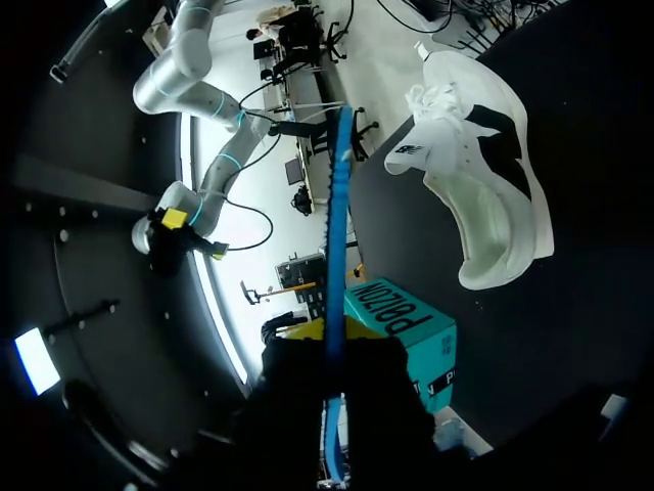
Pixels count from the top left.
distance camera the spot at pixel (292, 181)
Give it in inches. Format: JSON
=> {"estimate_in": 117.2}
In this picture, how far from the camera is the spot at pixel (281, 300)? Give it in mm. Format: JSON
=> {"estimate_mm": 3245}
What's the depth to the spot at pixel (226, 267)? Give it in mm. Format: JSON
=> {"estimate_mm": 3105}
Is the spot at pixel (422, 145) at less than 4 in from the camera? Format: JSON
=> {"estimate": false}
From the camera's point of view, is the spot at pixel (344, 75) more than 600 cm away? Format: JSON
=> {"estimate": false}
